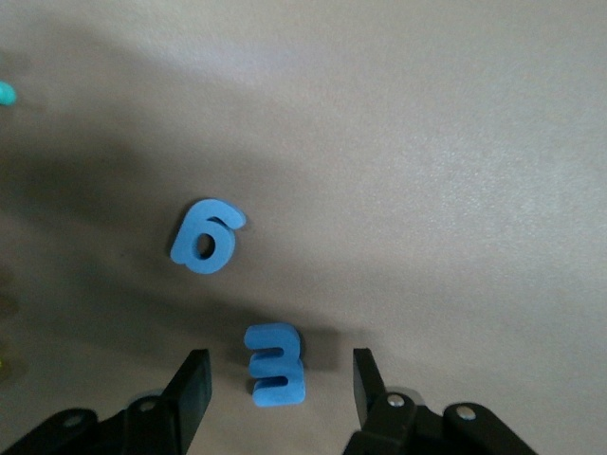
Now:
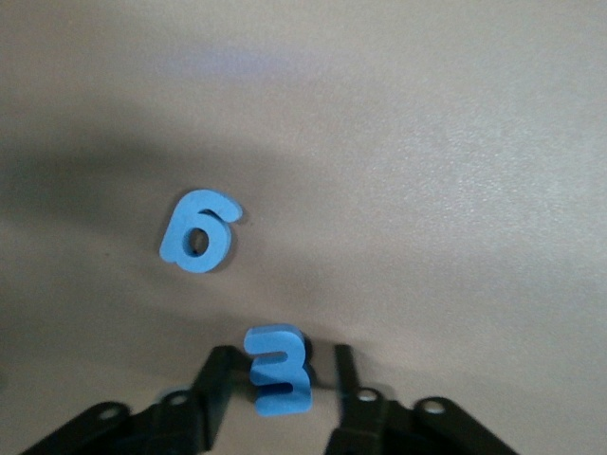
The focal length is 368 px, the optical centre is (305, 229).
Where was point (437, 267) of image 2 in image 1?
[421, 274]
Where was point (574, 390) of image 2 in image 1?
[544, 388]
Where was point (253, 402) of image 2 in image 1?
[251, 394]
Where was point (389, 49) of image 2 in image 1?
[381, 77]
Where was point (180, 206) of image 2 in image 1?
[190, 213]
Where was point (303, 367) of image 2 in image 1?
[298, 362]
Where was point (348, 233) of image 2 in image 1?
[341, 241]
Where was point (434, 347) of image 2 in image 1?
[418, 346]
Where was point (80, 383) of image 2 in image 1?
[93, 372]
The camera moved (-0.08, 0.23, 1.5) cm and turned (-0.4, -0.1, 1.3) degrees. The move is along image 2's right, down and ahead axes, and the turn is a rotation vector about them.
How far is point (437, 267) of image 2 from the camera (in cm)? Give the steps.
Match in image 1: (421, 274)
Lens distortion: small
Without the rotation = (421, 274) rotated by (0.4, 0.1, -1.3) degrees = (423, 269)
Parallax in x = 423 - 437 = -14 px
Pixels from centre = 423 - 305 = 118 px
Depth = (focal length * move right - pixels from centre * move ahead) / parallax = (368 * (-0.08) - 118 * 1.5) / (-14) = (-29.44 - 177) / (-14) = -206.44 / (-14) = 14.7 cm
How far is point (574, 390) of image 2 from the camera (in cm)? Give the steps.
Match in image 1: (544, 388)
Lens distortion: small
Without the rotation = (544, 388) rotated by (0.4, 0.1, -1.3) degrees = (548, 380)
Parallax in x = 548 - 574 = -26 px
Pixels from centre = 548 - 305 = 243 px
Depth = (focal length * move right - pixels from centre * move ahead) / parallax = (368 * (-0.08) - 243 * 1.5) / (-26) = (-29.44 - 364.5) / (-26) = -393.94 / (-26) = 15.2 cm
